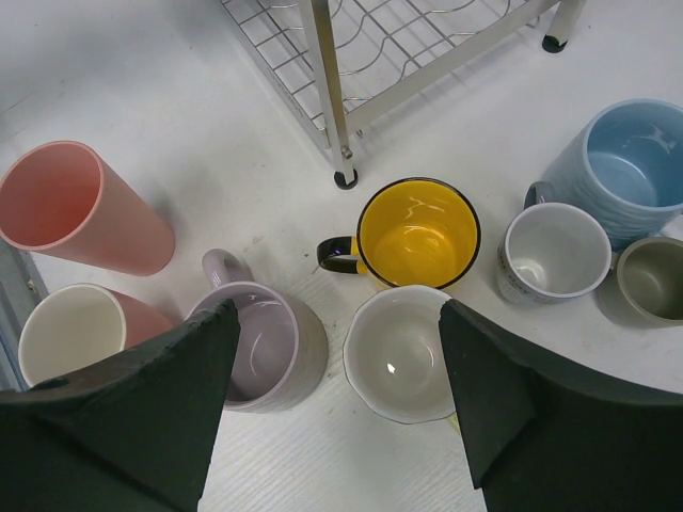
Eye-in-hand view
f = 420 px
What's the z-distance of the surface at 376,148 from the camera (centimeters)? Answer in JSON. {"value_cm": 42.0}
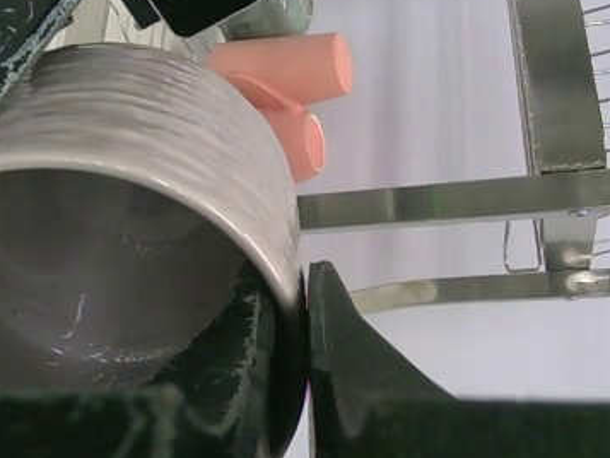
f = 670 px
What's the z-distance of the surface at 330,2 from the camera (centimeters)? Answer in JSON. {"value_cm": 81.5}
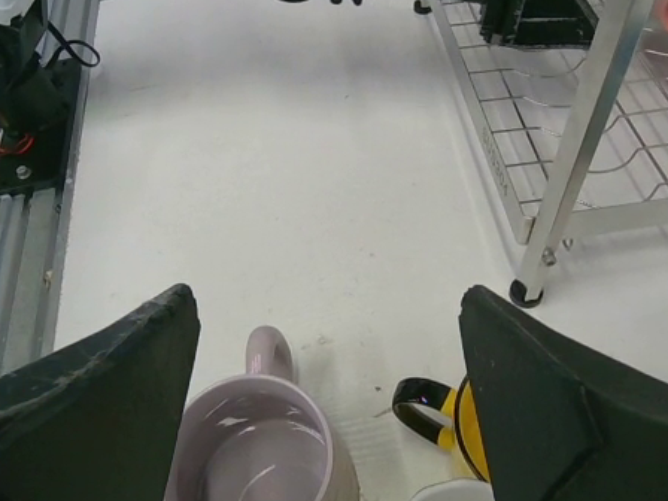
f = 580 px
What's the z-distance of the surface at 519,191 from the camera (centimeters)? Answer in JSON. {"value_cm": 48.0}
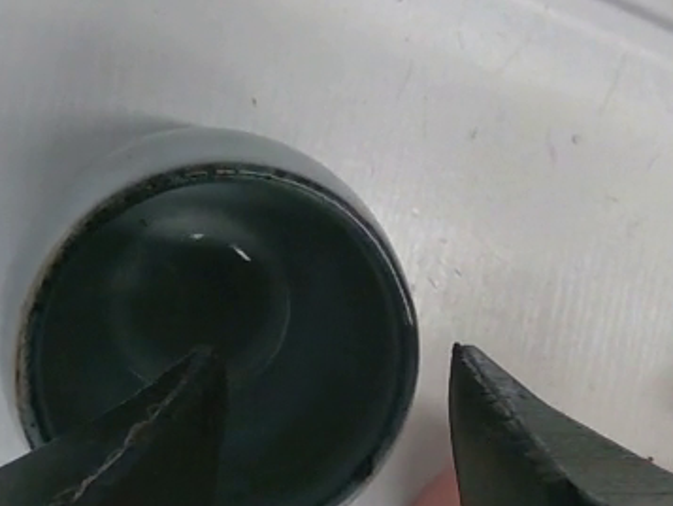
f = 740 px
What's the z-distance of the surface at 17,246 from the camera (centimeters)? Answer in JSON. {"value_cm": 21.1}
